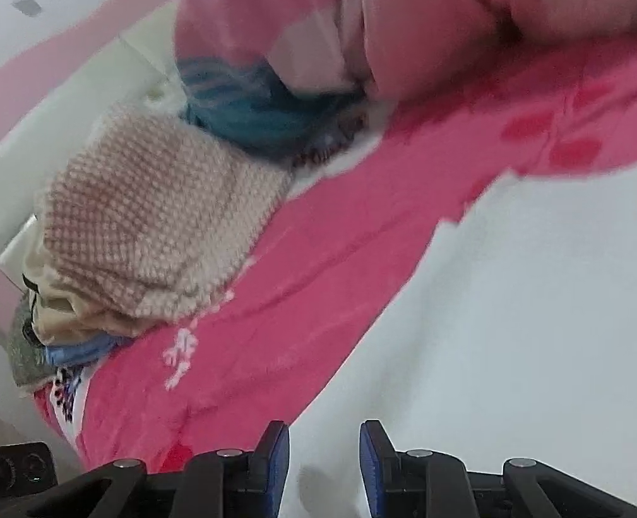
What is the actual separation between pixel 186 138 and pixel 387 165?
278mm

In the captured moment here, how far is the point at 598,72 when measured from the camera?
353 millimetres

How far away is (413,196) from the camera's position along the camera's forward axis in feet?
1.276

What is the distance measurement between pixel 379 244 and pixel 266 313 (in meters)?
0.108

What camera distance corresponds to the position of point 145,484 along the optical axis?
0.081m

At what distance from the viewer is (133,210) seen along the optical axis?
0.528 metres

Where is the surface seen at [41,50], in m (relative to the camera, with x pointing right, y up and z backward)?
(-0.715, 0.569, -0.988)

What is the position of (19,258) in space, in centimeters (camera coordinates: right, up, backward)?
(-67.3, 2.1, -90.7)

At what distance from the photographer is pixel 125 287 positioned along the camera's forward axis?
1.707 feet

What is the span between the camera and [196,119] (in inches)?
24.14

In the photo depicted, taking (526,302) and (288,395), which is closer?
(526,302)

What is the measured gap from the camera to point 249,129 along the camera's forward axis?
60.0 centimetres

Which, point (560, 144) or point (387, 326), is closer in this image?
point (387, 326)

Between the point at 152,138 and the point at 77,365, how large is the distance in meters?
0.326

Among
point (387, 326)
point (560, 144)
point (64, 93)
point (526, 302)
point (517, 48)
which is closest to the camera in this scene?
point (526, 302)

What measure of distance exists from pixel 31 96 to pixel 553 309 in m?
1.199

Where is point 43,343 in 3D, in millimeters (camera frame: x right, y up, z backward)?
(-398, -111, -587)

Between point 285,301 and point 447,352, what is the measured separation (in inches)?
6.83

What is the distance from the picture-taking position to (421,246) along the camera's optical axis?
32.8 centimetres

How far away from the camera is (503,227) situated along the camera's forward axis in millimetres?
275

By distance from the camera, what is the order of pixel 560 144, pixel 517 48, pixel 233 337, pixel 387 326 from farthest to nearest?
pixel 517 48
pixel 233 337
pixel 560 144
pixel 387 326

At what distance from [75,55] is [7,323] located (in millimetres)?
694

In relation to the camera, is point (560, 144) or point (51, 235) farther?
point (51, 235)
